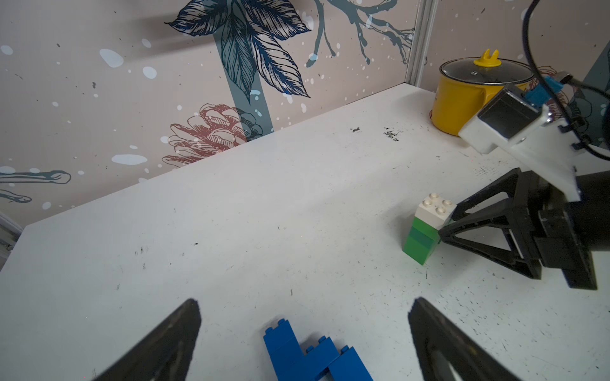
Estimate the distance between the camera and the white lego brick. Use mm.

257

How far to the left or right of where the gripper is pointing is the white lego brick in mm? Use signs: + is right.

158

